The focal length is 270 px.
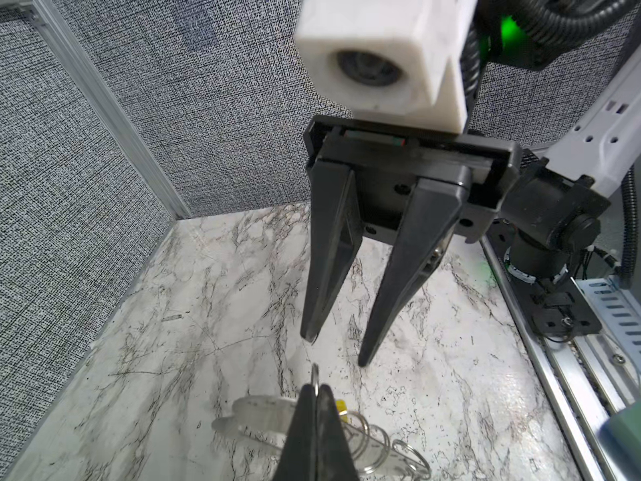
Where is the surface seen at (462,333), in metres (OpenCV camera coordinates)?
(0.190, 0.117, 0.365)

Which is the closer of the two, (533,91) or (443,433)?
(443,433)

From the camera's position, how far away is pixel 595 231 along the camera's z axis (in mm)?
311

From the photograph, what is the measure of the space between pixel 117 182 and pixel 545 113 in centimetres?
94.1

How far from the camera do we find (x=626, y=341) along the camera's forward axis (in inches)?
12.42

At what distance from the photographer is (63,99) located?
0.53 metres

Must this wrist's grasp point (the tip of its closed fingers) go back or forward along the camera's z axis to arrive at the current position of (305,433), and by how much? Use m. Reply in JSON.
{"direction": "back", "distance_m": 0.023}

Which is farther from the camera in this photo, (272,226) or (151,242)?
(151,242)

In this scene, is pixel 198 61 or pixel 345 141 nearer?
pixel 345 141

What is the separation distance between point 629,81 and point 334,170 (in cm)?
33.5

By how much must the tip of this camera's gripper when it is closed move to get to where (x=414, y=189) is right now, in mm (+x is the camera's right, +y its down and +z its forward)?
(43, -73, 23)

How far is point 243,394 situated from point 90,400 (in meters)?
0.27

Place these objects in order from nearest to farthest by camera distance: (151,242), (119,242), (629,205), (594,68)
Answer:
(629,205), (594,68), (119,242), (151,242)

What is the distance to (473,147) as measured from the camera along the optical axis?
12.0cm

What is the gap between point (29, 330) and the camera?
439 mm

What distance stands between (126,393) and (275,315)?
258 millimetres

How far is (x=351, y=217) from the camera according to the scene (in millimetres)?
143

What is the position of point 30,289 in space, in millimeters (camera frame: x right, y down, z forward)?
(-501, 79, 447)

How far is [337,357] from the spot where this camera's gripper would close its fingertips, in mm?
302

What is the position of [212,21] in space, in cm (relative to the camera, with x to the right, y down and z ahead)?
(-19.7, -37.4, 49.6)

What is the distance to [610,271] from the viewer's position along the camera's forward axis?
382 millimetres

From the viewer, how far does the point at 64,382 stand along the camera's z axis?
467 millimetres

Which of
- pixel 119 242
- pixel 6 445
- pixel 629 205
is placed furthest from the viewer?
pixel 119 242

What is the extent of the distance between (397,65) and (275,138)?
2.001ft

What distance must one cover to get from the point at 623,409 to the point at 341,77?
0.38 meters

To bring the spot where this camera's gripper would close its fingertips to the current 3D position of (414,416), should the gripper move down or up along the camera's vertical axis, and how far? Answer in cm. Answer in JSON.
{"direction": "down", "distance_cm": 13.8}

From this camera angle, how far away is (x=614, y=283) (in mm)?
364
